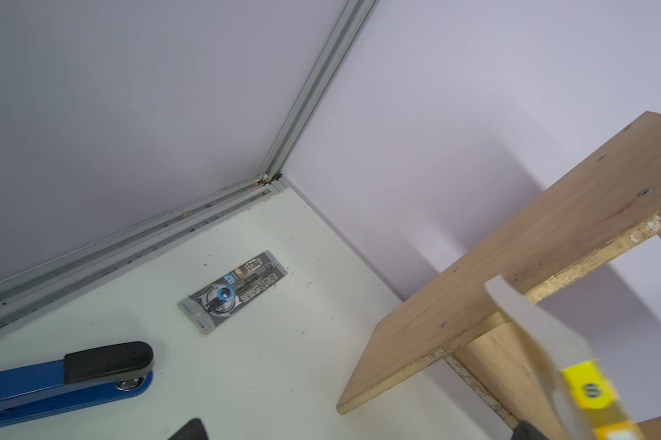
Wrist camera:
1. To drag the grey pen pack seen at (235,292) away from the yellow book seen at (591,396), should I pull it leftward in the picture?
yes
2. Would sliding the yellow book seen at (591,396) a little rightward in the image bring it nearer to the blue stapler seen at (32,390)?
no
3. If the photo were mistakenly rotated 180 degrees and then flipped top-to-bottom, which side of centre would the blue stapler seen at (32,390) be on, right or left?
right
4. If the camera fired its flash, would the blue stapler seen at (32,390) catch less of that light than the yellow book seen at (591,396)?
yes
